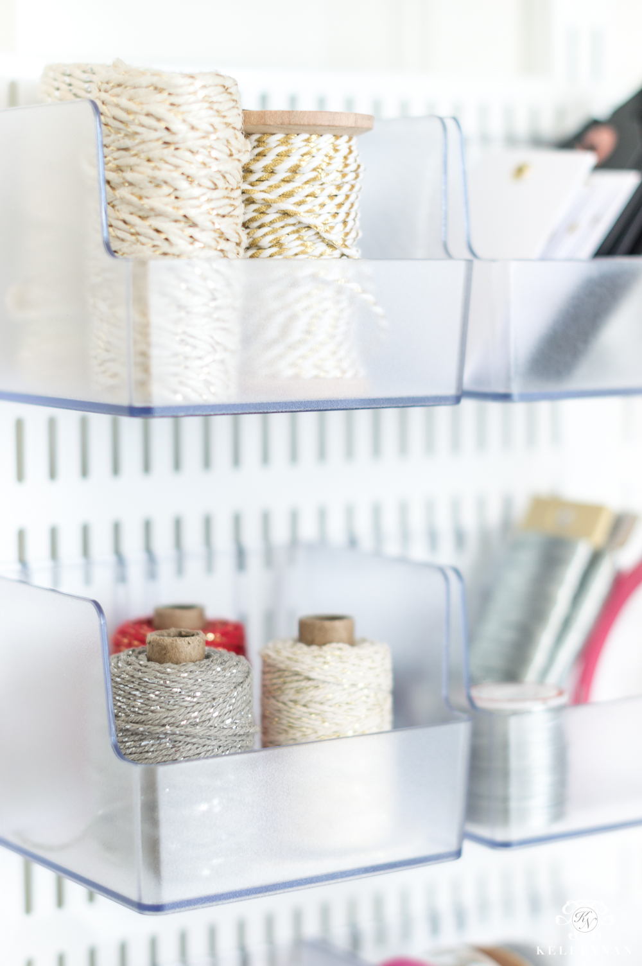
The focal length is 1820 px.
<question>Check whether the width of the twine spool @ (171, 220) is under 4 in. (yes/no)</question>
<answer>yes</answer>
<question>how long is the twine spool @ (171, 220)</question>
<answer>Roughly 4.8 in at its longest.</answer>
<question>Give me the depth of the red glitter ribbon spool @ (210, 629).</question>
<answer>Its depth is about 31.0 in.</answer>
